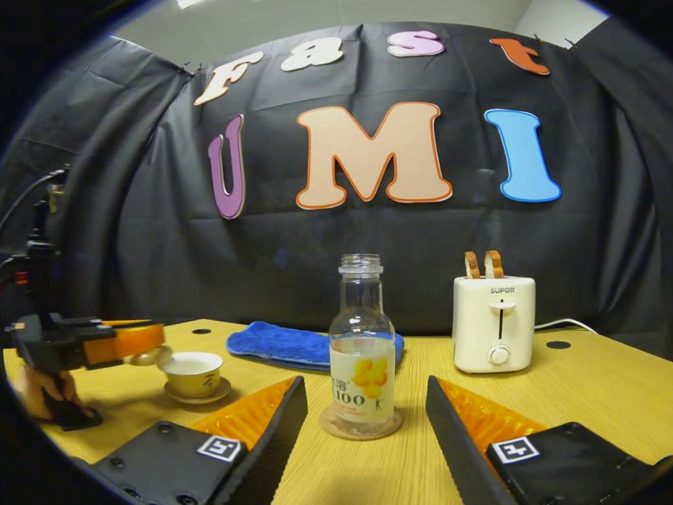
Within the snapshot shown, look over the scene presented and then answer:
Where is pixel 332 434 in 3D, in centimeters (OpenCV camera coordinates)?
(-1.4, 22.7, 22.7)

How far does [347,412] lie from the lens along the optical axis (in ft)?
0.73

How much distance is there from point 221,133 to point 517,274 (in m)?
1.01

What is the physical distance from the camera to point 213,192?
75.4 centimetres

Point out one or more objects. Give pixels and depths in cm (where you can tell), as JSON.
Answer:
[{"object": "coaster", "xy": [385, 429], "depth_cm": 22.4}, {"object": "wooden table", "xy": [613, 394]}, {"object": "open teacup", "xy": [194, 373], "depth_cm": 26.0}]

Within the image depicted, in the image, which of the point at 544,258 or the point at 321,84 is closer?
the point at 544,258

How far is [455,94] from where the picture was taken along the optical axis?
561mm

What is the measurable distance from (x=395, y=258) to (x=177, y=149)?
3.084 feet

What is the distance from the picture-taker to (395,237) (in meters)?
0.61

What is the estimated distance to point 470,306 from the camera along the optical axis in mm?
358

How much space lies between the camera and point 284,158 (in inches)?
27.05

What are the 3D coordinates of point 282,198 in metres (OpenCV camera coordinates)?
(-0.148, -0.165, 0.689)

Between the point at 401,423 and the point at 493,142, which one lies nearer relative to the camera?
the point at 401,423

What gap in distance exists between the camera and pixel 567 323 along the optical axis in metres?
0.47

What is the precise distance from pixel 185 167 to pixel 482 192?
0.96m

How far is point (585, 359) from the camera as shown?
11.06 inches

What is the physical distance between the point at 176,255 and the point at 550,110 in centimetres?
131.6

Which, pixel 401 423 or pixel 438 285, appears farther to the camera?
pixel 438 285
